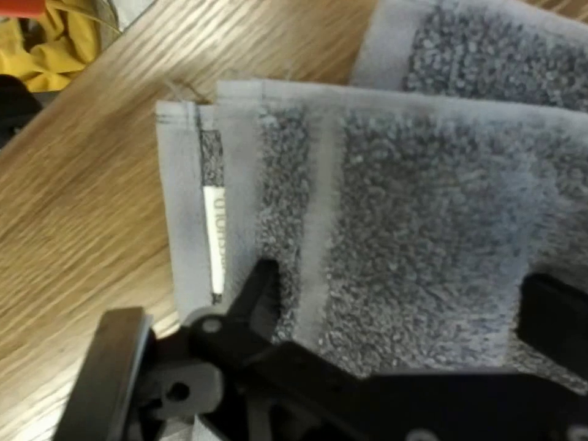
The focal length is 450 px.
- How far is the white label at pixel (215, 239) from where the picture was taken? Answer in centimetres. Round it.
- It's about 16 centimetres away.
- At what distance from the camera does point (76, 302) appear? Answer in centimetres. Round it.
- Roughly 19 centimetres.
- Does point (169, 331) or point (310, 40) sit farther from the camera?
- Point (310, 40) is the farther one.
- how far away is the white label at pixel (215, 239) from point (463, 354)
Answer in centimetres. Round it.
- Looks like 9 centimetres.
